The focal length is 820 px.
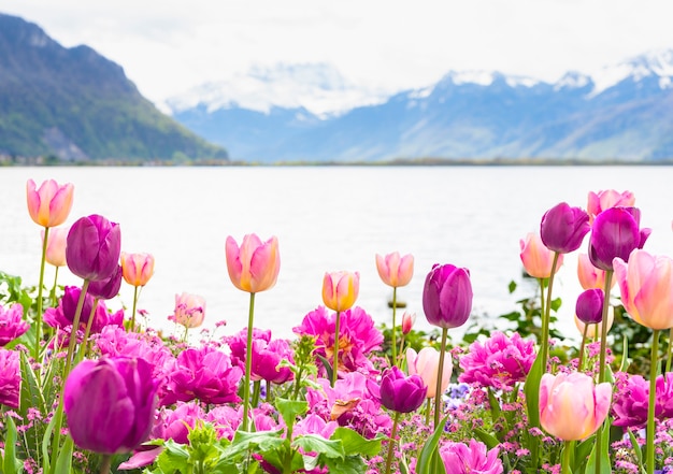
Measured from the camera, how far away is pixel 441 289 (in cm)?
209

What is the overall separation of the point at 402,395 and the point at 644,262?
0.66m

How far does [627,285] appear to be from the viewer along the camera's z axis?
1.86 meters

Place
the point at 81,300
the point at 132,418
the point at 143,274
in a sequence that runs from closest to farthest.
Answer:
the point at 132,418, the point at 81,300, the point at 143,274

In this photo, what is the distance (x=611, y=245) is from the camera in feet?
7.06

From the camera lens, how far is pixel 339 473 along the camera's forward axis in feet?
5.93

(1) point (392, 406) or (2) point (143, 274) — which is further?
(2) point (143, 274)

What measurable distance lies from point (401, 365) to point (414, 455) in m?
0.51

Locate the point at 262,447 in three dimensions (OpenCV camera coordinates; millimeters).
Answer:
(-147, 421, 1635)

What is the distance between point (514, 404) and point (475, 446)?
0.63 metres

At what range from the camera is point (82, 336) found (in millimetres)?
3057

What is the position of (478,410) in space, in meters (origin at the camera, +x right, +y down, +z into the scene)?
(0.54, 0.65, 3.08)

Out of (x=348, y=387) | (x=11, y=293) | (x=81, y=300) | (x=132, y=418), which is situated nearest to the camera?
(x=132, y=418)

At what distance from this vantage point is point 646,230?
2324 mm

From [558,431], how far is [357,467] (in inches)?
18.0

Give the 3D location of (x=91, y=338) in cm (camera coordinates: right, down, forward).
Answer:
(-83, 34, 279)

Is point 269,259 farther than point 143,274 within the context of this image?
No

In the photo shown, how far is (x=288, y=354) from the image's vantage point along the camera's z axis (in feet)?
8.85

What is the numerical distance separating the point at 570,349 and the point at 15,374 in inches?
193

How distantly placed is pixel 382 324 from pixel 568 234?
4.42 m

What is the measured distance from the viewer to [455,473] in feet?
6.58

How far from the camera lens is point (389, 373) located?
2055 millimetres

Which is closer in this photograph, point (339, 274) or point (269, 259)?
point (269, 259)
